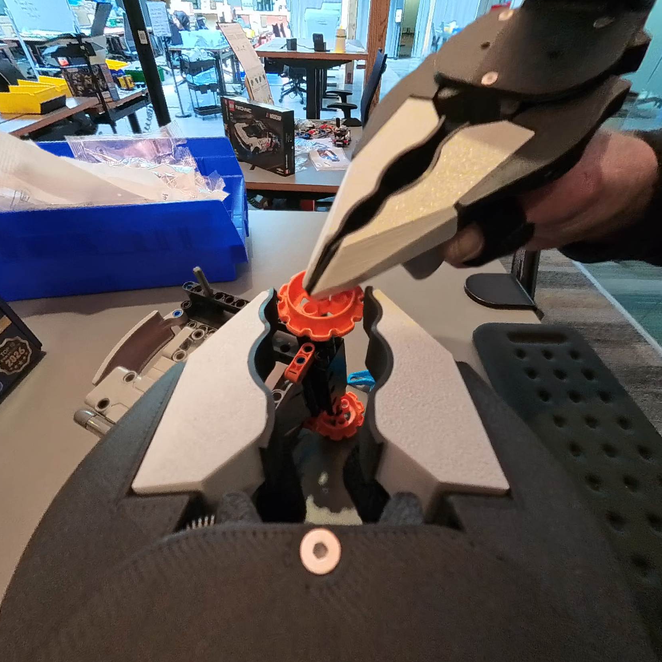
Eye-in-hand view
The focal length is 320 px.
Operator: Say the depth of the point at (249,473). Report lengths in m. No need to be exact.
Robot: 0.07 meters
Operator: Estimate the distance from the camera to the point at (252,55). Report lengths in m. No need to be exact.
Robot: 1.70 meters
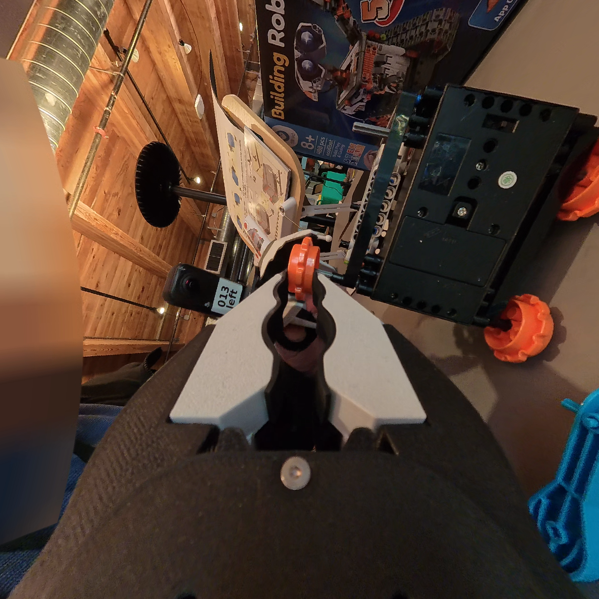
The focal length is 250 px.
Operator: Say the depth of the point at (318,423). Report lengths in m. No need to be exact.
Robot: 0.34 meters
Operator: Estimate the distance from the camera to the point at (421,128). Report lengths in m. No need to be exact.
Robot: 0.13 meters
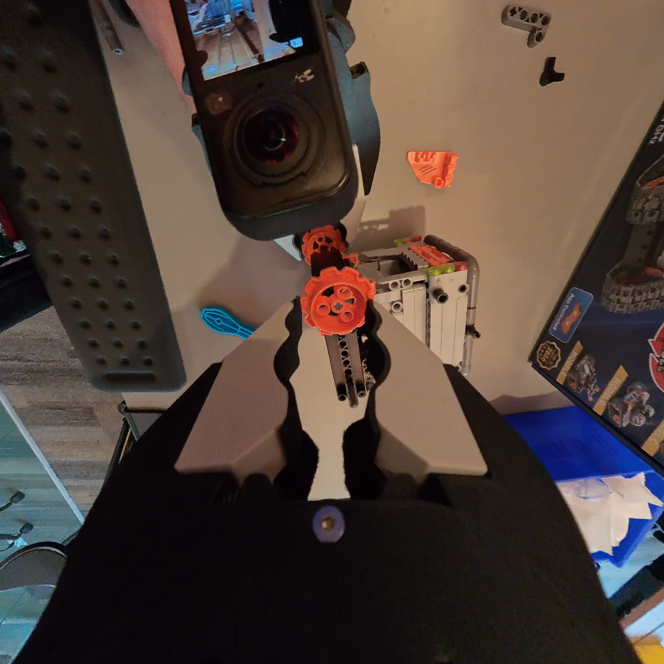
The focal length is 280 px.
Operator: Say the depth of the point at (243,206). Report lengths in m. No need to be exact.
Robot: 0.08 meters
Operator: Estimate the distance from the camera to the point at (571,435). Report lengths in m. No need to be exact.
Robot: 0.33 meters
